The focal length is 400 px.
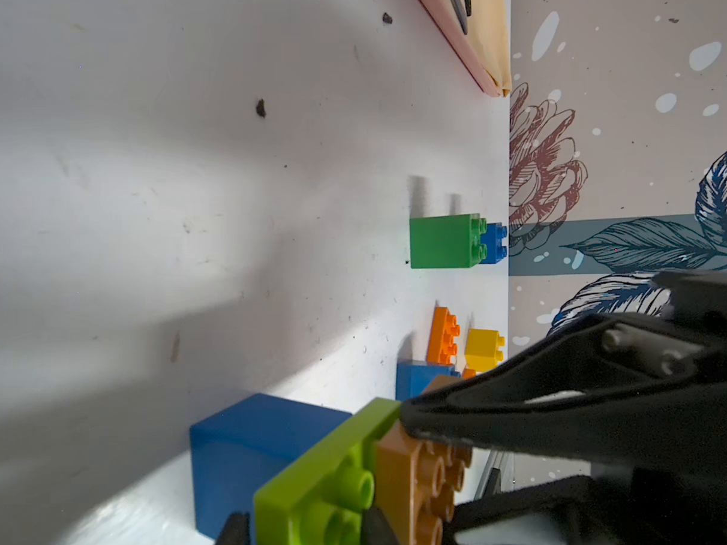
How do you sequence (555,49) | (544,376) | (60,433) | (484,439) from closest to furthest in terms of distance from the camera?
(60,433), (484,439), (544,376), (555,49)

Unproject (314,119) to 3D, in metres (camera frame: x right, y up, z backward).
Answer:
(-0.022, 0.059, -0.171)

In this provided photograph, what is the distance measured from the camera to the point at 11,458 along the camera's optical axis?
0.068 meters

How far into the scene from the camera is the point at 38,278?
73 mm

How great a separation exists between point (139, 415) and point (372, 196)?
16.0 centimetres

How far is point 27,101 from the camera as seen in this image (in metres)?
0.072

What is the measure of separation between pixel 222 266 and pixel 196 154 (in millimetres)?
32

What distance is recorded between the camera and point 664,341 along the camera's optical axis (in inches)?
5.02

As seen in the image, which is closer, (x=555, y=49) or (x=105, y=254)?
(x=105, y=254)

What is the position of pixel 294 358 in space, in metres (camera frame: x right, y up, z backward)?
(-0.028, -0.032, -0.157)

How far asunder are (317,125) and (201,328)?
98mm

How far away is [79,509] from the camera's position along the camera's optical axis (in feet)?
0.264

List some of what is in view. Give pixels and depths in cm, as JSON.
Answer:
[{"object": "lime green plate", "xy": [317, 508], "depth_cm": 8.3}]

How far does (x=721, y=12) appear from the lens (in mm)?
650

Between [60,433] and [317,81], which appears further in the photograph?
[317,81]

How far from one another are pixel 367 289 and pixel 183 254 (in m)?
0.125

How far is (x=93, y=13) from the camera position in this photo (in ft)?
0.279

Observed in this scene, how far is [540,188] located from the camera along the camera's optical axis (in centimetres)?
76.1
